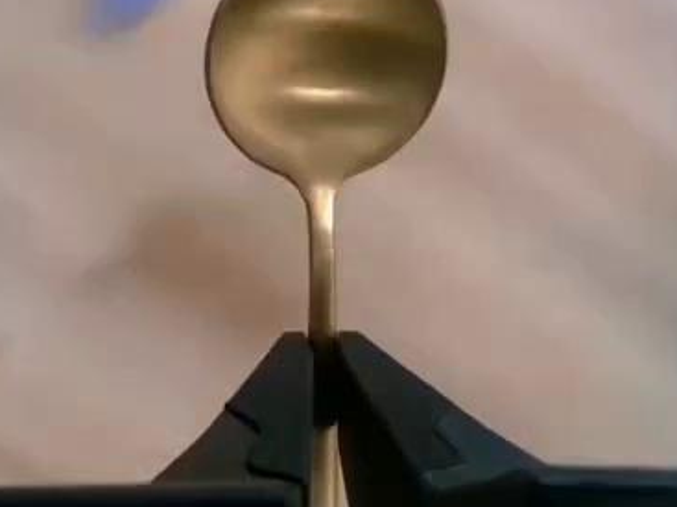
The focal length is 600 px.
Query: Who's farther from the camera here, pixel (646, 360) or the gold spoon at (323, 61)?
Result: pixel (646, 360)
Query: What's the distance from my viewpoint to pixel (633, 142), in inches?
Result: 9.9
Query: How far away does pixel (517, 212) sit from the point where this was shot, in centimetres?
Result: 24.1
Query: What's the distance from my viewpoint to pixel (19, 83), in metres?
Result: 0.191
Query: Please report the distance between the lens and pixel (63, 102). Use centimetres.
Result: 19.5
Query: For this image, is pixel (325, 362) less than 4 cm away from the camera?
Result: No
